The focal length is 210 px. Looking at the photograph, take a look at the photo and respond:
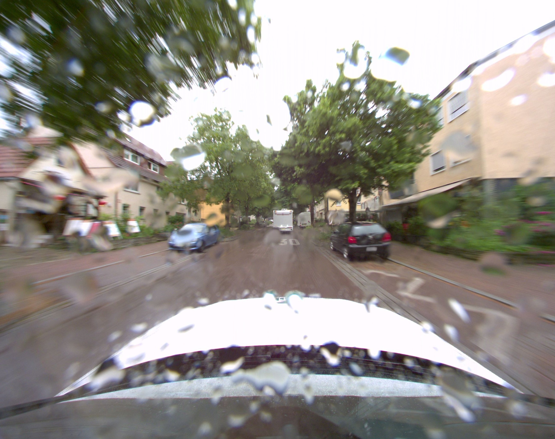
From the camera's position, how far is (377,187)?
1248cm

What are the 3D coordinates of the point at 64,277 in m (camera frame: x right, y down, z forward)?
(-5.98, 1.61, 5.73)

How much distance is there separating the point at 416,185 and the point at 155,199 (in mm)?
23580

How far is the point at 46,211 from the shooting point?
44.9 ft

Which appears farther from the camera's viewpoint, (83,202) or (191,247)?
(83,202)

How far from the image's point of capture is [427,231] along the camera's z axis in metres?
9.75

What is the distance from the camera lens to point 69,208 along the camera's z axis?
12.3 metres

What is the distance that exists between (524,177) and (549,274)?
28.9ft

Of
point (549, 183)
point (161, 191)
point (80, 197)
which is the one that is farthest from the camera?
point (161, 191)

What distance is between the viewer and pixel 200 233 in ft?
35.9

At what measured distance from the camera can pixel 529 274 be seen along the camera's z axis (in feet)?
16.5

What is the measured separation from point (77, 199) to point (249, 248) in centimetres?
1080

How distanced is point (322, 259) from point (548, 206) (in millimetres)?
9755

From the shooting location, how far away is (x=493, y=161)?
10.7 metres

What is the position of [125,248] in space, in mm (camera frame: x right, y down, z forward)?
(-8228, 1586, 10939)

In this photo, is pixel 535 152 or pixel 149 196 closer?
pixel 535 152

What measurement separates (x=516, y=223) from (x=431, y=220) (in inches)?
105

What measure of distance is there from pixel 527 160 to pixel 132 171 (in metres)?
25.9

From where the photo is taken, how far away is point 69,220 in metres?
12.4

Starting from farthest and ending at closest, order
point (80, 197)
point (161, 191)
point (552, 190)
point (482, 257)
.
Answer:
point (161, 191) → point (80, 197) → point (552, 190) → point (482, 257)

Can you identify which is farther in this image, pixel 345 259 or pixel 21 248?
pixel 21 248

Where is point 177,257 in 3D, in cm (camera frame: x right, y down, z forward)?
(-449, 169, 899)

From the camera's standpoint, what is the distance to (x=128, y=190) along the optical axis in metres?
17.3
